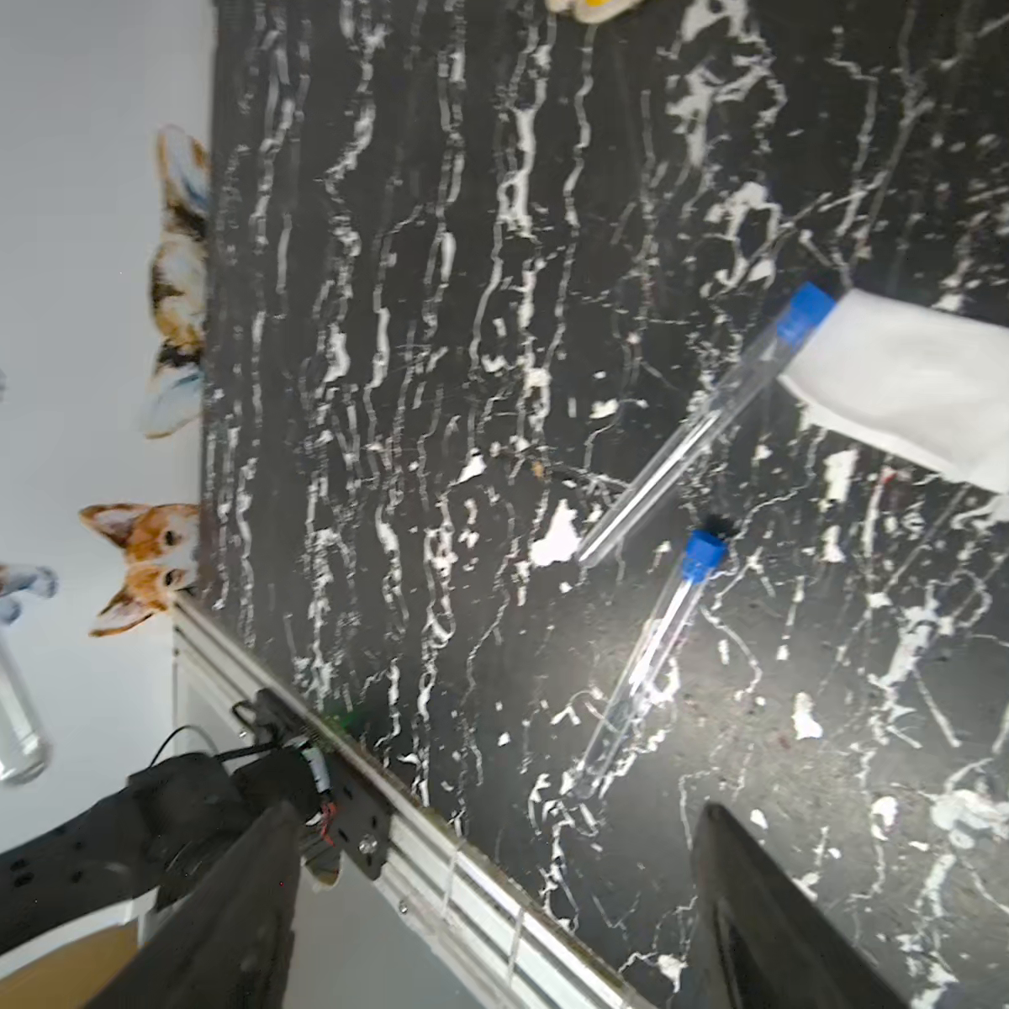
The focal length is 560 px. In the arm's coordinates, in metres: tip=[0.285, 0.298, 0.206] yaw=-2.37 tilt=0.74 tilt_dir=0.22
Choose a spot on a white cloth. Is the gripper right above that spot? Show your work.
White cloth: pixel (905, 376)
Going straight down, the gripper lands at: (778, 596)
Offset right in the image ≈ 0.041 m
Offset up in the image ≈ 0.086 m
Image right, in the arm's axes = (cos(yaw), sin(yaw)) = (cos(-2.37), sin(-2.37)) = (-0.717, -0.697)
Image up, in the arm's axes = (-sin(yaw), cos(yaw)) = (0.697, -0.717)
Move = offset right · image right + offset up · image up = 0.041 · (-0.717, -0.697) + 0.086 · (0.697, -0.717) = (0.031, -0.090) m
Target = tip + move = (0.285, 0.298) + (0.031, -0.090) = (0.316, 0.208) m
Distance to move = √(0.031² + (-0.090)²) = 0.095 m
Lined up (within 0.02 m)? 0.095 ≥ 0.02, so no
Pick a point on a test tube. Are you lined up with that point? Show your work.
Test tube: pixel (782, 338)
Going straight down, the gripper lands at: (778, 596)
Offset right in the image ≈ -0.002 m
Offset up in the image ≈ 0.104 m
Image right, in the arm's axes = (cos(yaw), sin(yaw)) = (cos(-2.37), sin(-2.37)) = (-0.717, -0.697)
Image up, in the arm's axes = (-sin(yaw), cos(yaw)) = (0.697, -0.717)
Move = offset right · image right + offset up · image up = -0.002 · (-0.717, -0.697) + 0.104 · (0.697, -0.717) = (0.074, -0.073) m
Target = tip + move = (0.285, 0.298) + (0.074, -0.073) = (0.359, 0.225) m
Distance to move = √(0.074² + (-0.073)²) = 0.104 m
Lined up (within 0.02 m)? 0.104 ≥ 0.02, so no
